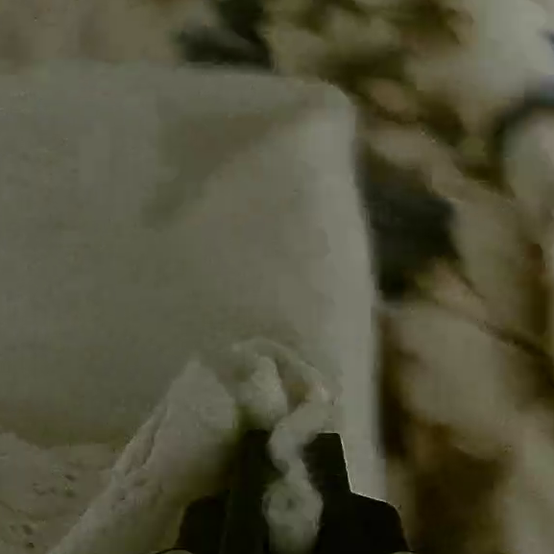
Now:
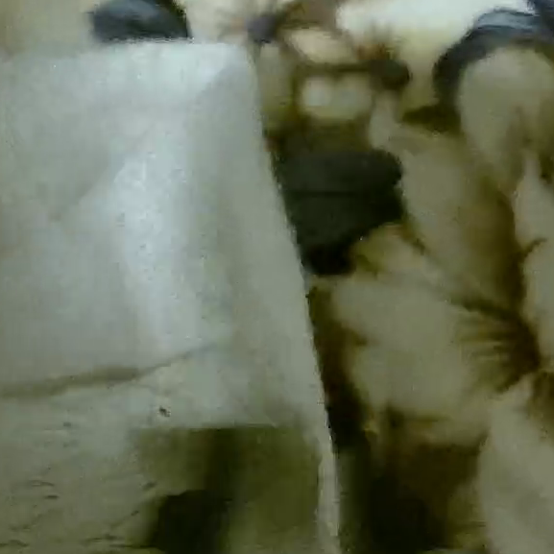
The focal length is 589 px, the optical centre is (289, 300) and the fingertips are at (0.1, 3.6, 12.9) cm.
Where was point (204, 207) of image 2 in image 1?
[290, 227]
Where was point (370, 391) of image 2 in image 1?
[419, 406]
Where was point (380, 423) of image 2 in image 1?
[426, 435]
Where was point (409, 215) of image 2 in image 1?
[458, 254]
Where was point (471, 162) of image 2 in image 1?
[513, 213]
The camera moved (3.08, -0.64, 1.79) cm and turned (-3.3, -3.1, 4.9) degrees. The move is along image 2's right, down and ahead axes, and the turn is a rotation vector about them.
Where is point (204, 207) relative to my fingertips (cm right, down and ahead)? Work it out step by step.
In image 1: (290, 227)
Lens distortion: small
With the camera's turn undone = (290, 227) rotated by (3.3, 3.1, -4.9) degrees = (314, 191)
Parallax in x = 314 - 204 = 110 px
Pixels from centre = 314 - 289 = 25 px
Depth = (focal length * move right - pixels from centre * move ahead) / parallax = (589 * 3.08 - 25 * 1.79) / 110 = (1814.12 - 44.75) / 110 = 1769.37 / 110 = 16.1 cm
Right of the camera = (x - centre x) * depth / focal length = (204 - 289) * 16.1 / 589 = -2.3 cm
Down from the camera = (y - centre y) * depth / focal length = (207 - 300) * 16.1 / 589 = -2.5 cm
From the fingertips = (right, down, depth) - fingertips = (-2.3, -2.5, 16.1) - (0.1, 3.6, 12.9) = (-2.4, -6.1, 3.2) cm
Between the fingers? no
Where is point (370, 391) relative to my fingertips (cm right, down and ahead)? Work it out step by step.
In image 1: (419, 406)
Lens distortion: small
With the camera's turn undone = (419, 406) rotated by (3.3, 3.1, -4.9) degrees = (459, 360)
Parallax in x = 459 - 370 = 89 px
Pixels from centre = 459 - 289 = 170 px
Depth = (focal length * move right - pixels from centre * move ahead) / parallax = (589 * 3.08 - 170 * 1.79) / 89 = (1814.12 - 304.3) / 89 = 1509.82 / 89 = 17.0 cm
Right of the camera = (x - centre x) * depth / focal length = (370 - 289) * 17.0 / 589 = 2.3 cm
Down from the camera = (y - centre y) * depth / focal length = (391 - 300) * 17.0 / 589 = 2.6 cm
From the fingertips = (right, down, depth) - fingertips = (2.3, 2.6, 17.0) - (0.1, 3.6, 12.9) = (2.2, -1.0, 4.1) cm
Between the fingers? no
